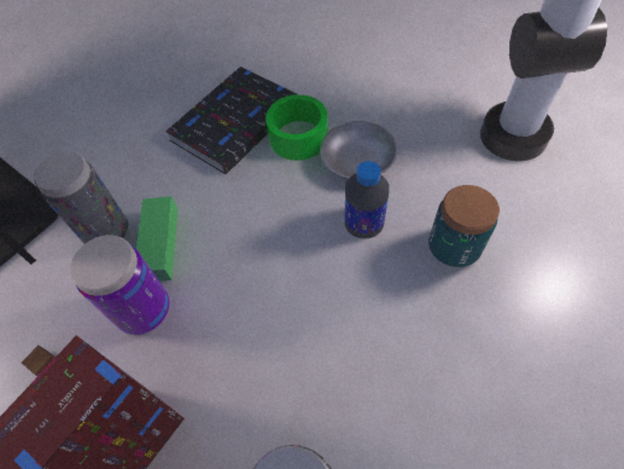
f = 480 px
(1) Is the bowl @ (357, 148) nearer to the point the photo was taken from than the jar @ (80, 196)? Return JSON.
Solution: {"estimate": false}
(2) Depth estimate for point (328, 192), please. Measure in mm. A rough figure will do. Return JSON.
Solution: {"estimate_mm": 731}
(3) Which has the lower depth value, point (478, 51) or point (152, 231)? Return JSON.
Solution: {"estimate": "point (152, 231)"}
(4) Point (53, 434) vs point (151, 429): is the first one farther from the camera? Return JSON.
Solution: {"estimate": false}
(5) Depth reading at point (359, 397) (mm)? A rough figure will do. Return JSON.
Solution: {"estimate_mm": 569}
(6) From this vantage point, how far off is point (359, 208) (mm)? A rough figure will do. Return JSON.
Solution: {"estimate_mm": 626}
